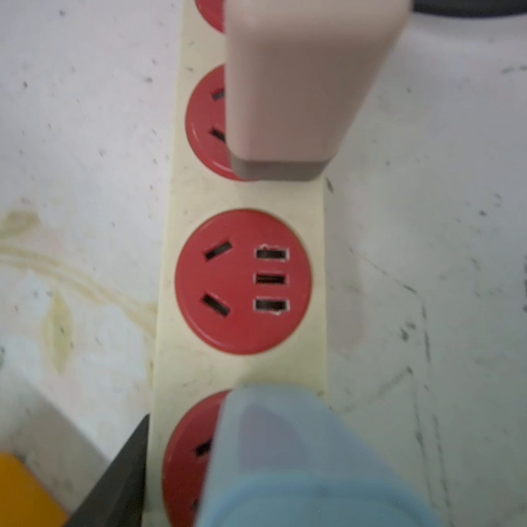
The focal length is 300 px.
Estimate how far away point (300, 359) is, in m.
0.076
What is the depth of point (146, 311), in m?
0.107
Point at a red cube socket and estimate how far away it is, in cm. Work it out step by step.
Location: (243, 277)
Edge pixels: (175, 282), (311, 282)
Span in pixels = 311 − 175 = 136 px
Real span ≈ 3.6 cm
Distance = focal length × real span ÷ span in pixels = 300 × 3.6 ÷ 136 = 7.9 cm
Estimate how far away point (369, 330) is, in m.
0.107
